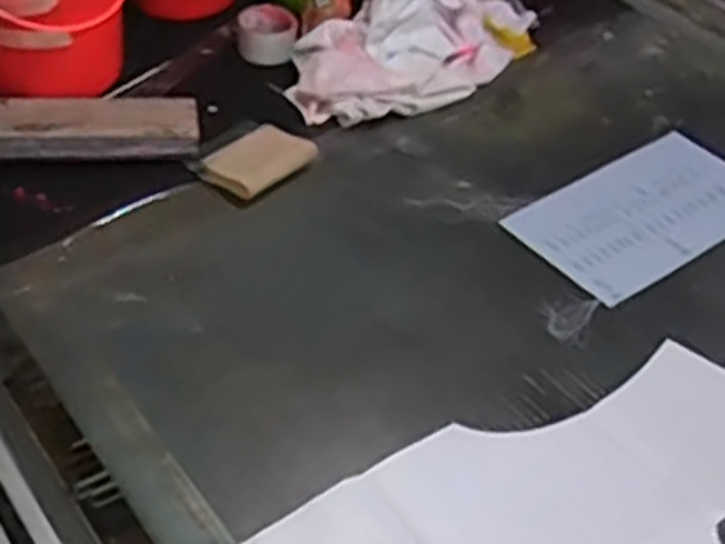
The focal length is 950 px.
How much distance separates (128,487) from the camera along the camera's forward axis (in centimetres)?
78.1

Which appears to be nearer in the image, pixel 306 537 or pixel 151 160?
pixel 306 537

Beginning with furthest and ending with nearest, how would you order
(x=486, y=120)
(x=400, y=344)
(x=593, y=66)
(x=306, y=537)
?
1. (x=593, y=66)
2. (x=486, y=120)
3. (x=400, y=344)
4. (x=306, y=537)

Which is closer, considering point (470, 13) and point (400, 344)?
point (400, 344)

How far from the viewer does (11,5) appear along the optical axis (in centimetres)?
101.9

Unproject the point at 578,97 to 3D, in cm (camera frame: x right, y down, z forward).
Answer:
(27.1, -22.2, 124.6)

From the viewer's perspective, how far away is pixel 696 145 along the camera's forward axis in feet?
3.77

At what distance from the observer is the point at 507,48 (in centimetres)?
130.2

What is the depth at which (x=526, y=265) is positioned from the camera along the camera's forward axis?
1015 millimetres

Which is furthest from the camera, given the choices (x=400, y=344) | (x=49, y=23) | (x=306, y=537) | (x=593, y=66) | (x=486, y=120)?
(x=593, y=66)

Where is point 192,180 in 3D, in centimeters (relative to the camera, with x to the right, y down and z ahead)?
(-19.2, -10.3, 106.3)

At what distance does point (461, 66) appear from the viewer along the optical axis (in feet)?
4.16

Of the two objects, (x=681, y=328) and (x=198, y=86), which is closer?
(x=681, y=328)

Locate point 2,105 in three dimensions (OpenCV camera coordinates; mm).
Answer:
(-413, -192, 1062)

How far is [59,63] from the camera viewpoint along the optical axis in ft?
3.61

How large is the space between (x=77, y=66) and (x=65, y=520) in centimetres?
59.1

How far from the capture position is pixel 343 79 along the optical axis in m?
1.16

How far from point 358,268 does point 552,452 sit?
0.27 m

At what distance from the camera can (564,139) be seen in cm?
117.8

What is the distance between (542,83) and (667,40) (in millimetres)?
223

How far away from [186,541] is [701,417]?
46.2 centimetres

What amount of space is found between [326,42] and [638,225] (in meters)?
0.43

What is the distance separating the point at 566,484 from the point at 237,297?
36.0 centimetres
